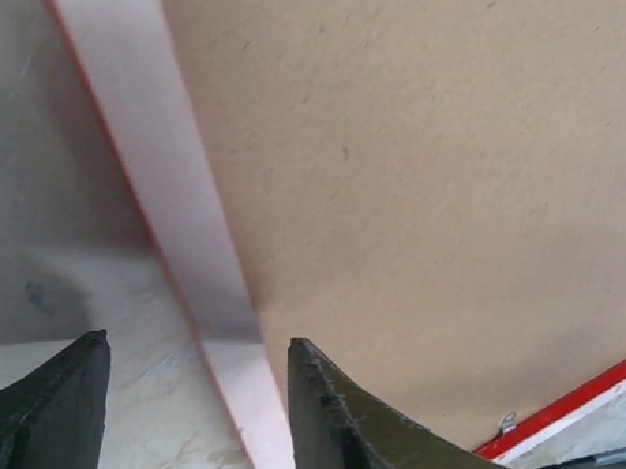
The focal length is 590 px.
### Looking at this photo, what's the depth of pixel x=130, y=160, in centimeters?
12.3 cm

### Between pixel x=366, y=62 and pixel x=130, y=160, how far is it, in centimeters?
6.0 cm

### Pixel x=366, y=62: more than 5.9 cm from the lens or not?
Yes

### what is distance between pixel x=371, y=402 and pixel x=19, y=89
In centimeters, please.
8.5 cm

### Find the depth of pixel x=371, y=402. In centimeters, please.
10.1 cm

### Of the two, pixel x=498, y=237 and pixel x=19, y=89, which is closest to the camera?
Pixel x=19, y=89

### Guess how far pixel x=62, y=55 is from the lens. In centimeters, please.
10.4 cm

